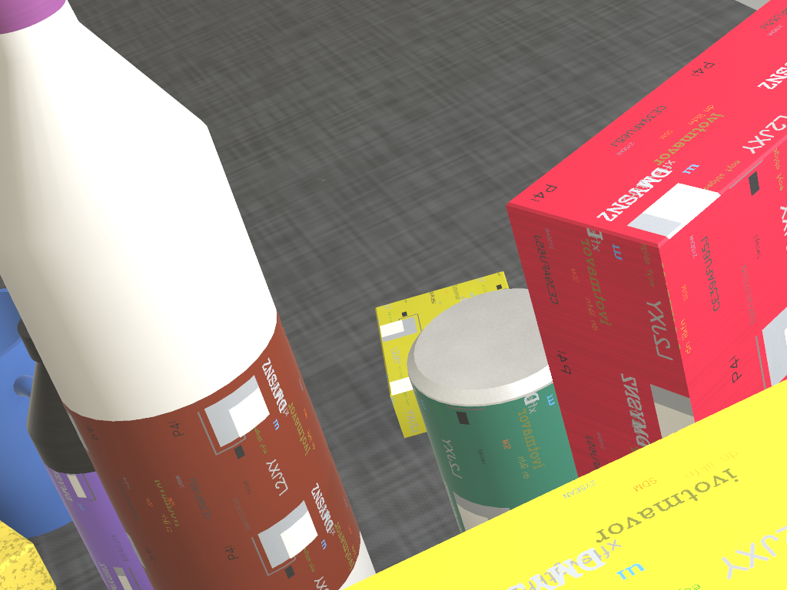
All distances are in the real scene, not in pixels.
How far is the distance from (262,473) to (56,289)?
109 mm

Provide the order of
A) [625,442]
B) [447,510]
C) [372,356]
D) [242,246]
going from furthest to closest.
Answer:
[372,356] → [447,510] → [242,246] → [625,442]

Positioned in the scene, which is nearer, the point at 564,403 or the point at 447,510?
the point at 564,403

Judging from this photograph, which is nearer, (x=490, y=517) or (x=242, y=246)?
(x=242, y=246)

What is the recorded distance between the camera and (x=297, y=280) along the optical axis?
90.7 centimetres

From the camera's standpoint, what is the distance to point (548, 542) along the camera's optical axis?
0.853 feet

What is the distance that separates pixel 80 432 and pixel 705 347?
0.240 metres

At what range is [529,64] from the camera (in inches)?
41.81

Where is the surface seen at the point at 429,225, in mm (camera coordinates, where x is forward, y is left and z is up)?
(919, -21, 41)

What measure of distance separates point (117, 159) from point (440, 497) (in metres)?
0.270

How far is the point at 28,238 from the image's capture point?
0.513m

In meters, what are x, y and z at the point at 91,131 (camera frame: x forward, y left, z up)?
(0.508, 0.099, 0.054)

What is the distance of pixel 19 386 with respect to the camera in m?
0.725

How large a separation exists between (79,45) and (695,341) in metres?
0.222

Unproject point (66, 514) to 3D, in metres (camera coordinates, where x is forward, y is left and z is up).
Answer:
(0.771, 0.163, -0.110)

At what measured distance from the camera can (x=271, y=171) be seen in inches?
40.65

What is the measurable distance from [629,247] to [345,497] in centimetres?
22.4

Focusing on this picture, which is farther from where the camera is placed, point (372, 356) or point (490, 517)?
point (372, 356)

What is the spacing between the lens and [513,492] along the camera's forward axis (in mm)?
610

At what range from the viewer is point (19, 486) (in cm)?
75.4

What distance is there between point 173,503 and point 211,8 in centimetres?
81.1

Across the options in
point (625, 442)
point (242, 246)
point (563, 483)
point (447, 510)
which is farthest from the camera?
point (447, 510)

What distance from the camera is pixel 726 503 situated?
25.6cm
